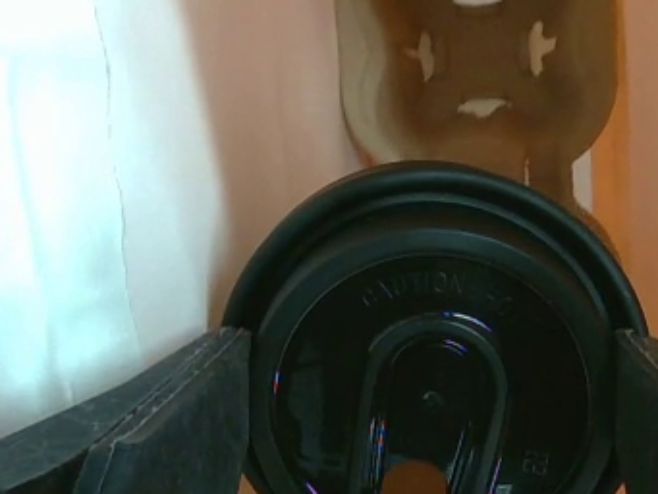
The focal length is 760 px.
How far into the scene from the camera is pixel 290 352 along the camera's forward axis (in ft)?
0.449

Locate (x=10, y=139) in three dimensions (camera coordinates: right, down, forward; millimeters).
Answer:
(-45, -15, 115)

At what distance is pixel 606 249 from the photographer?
13.2 cm

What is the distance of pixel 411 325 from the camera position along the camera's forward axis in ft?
0.432

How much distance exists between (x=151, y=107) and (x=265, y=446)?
0.066m

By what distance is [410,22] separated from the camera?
0.848 feet

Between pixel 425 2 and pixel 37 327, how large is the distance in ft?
0.608

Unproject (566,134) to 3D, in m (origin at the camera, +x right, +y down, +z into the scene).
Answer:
(0.081, -0.038, 0.250)

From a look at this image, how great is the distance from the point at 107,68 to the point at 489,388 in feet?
0.284

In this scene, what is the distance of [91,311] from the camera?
0.127 m

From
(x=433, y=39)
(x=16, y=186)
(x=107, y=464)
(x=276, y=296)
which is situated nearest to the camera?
(x=107, y=464)

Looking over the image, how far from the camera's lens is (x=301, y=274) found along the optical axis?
0.437 feet

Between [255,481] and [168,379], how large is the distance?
3.7 centimetres

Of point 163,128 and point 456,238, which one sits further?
point 163,128

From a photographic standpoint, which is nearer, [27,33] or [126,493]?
[126,493]

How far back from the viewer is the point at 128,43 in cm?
14.2

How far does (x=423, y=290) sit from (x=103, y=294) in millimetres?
53

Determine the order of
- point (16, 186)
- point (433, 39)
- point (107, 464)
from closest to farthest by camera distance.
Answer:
1. point (107, 464)
2. point (16, 186)
3. point (433, 39)

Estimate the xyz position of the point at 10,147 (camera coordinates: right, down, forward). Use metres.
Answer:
(-0.045, -0.014, 0.115)

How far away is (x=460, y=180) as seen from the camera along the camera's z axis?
0.437ft

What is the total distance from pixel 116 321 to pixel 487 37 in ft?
0.585

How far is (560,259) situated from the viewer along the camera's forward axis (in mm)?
130

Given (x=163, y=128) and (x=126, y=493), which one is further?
(x=163, y=128)
